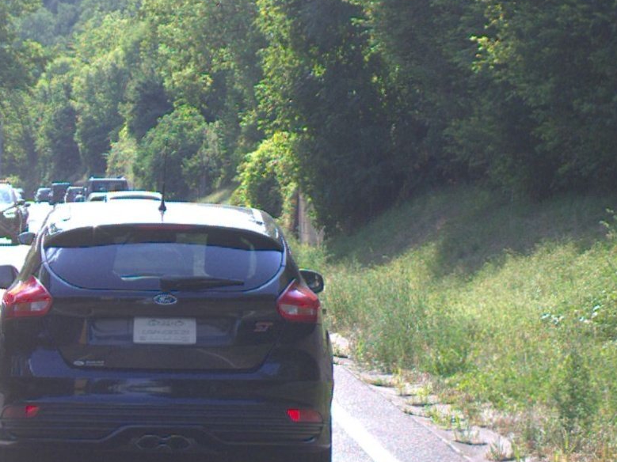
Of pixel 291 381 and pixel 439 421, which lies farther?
pixel 439 421

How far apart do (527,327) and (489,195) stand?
18552 mm

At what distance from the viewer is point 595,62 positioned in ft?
116

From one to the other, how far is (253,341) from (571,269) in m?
17.4

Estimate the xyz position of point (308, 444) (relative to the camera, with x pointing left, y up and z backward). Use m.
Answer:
(0.00, -1.03, -13.27)

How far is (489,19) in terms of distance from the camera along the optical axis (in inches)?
1477

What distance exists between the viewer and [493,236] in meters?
37.6

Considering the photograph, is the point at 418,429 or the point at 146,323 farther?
the point at 418,429

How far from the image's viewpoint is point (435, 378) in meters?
22.1

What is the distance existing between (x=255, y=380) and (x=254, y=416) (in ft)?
0.55

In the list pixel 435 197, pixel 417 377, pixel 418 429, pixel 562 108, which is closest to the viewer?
pixel 418 429

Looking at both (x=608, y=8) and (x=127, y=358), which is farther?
(x=608, y=8)

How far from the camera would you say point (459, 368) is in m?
21.9

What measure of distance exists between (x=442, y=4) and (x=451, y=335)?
63.0ft

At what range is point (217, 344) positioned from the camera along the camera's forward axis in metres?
13.2

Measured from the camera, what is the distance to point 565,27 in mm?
34414

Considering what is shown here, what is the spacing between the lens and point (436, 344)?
23242mm

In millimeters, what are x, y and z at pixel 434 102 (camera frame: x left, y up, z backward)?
(-2293, 2343, -49823)

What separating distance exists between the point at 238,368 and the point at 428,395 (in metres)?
7.57

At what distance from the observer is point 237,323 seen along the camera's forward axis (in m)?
13.3

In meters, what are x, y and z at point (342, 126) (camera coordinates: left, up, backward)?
(-0.64, 1.98, -51.71)

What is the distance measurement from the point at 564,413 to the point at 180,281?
4178 mm

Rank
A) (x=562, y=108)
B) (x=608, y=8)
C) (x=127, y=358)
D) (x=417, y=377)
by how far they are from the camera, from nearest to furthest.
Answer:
(x=127, y=358) < (x=417, y=377) < (x=608, y=8) < (x=562, y=108)
